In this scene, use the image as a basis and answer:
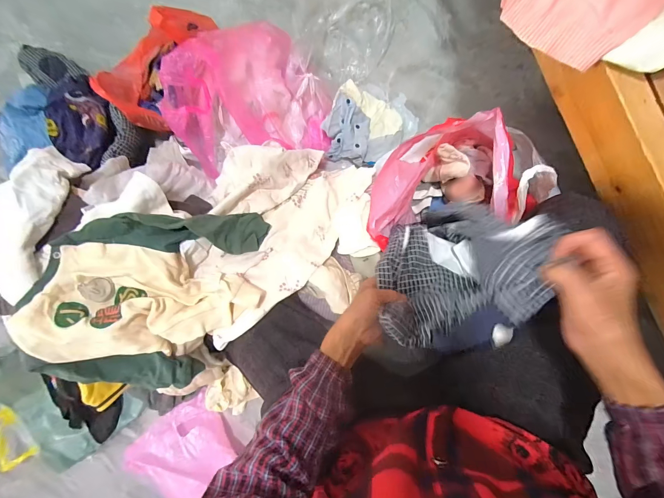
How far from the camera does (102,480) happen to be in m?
0.74

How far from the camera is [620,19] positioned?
30.6 cm

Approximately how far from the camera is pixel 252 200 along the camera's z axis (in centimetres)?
51.3

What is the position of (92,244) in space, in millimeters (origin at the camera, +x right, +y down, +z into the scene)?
(-328, -6, 413)

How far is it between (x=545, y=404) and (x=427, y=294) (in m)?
0.19

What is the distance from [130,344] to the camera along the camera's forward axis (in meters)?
0.41

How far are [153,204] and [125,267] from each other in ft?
0.35

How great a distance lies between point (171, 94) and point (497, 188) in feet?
1.83

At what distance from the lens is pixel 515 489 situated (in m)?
0.27

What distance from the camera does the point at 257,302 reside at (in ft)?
1.46

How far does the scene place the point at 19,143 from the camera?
663 millimetres

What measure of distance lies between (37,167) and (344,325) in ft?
1.64

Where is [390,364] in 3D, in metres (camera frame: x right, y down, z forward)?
(0.089, 0.177, 0.461)

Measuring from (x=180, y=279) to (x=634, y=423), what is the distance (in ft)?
1.73

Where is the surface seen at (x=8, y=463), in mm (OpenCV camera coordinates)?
(-769, 509, 714)

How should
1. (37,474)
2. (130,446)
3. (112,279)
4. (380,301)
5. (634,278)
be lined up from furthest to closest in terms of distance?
(37,474), (130,446), (112,279), (380,301), (634,278)

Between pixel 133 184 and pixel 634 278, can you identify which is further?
pixel 133 184

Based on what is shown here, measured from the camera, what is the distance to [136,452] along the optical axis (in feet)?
2.22

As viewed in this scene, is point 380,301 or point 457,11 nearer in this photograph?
point 380,301

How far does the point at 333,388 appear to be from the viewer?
1.155 feet

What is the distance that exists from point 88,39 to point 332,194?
2.400ft

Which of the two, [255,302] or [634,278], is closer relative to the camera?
[634,278]

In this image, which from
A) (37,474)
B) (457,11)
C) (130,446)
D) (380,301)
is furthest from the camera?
(37,474)
